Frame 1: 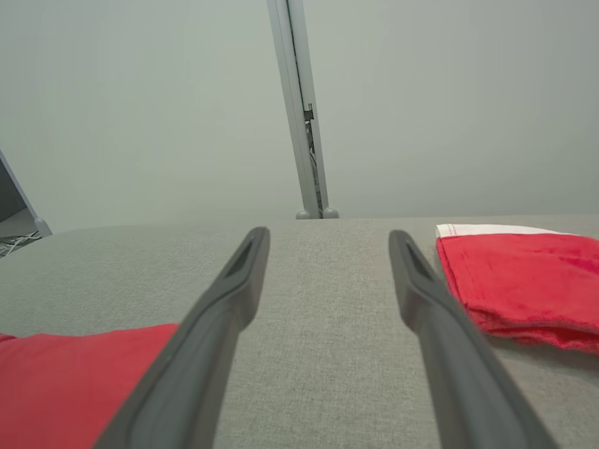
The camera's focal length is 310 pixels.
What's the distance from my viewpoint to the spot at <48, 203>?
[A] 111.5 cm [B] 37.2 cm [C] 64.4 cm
A
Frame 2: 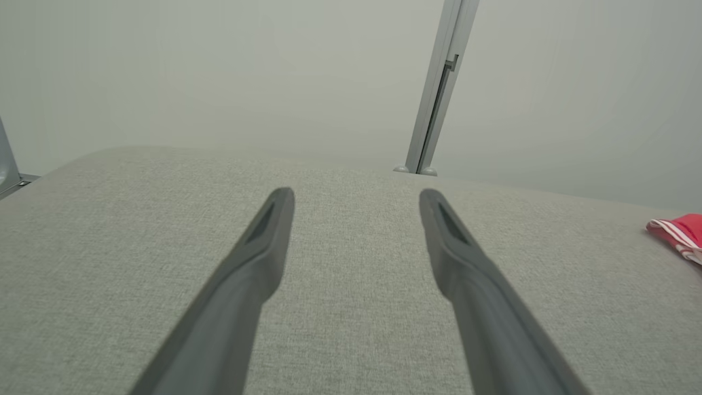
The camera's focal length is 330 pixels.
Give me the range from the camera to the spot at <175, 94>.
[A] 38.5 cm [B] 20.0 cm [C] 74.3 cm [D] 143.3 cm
C
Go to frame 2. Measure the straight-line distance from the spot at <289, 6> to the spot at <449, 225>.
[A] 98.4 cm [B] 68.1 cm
B
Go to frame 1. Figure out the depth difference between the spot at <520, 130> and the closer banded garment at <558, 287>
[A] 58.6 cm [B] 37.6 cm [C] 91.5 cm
B
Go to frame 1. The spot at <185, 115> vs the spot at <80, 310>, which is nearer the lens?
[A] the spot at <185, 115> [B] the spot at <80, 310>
B
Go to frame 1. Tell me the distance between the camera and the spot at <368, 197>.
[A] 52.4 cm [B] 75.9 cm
B
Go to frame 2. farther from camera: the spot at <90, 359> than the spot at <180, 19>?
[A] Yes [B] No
B
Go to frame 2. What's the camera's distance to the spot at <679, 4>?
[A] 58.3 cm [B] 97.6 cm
A
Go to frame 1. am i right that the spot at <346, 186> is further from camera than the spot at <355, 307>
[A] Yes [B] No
A
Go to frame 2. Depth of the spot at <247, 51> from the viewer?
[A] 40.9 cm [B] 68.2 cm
B
